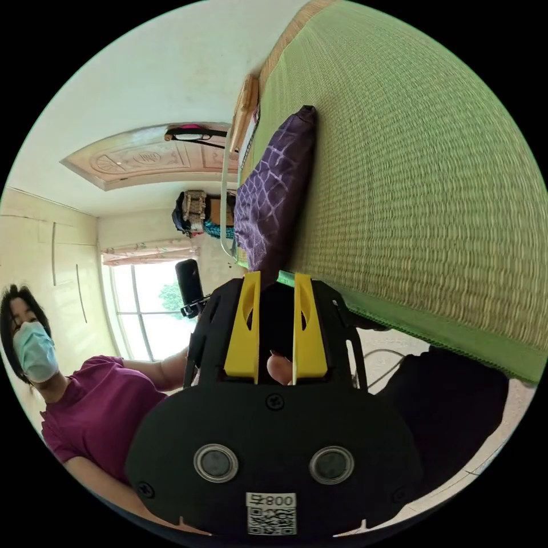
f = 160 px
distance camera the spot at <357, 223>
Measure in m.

about 0.15 meters

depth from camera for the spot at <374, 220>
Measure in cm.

about 13 centimeters

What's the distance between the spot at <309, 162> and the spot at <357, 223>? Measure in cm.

about 15 centimeters

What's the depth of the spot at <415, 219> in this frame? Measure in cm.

about 9 centimeters

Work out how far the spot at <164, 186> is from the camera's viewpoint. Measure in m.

about 1.95 meters

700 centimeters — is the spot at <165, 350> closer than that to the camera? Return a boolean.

true

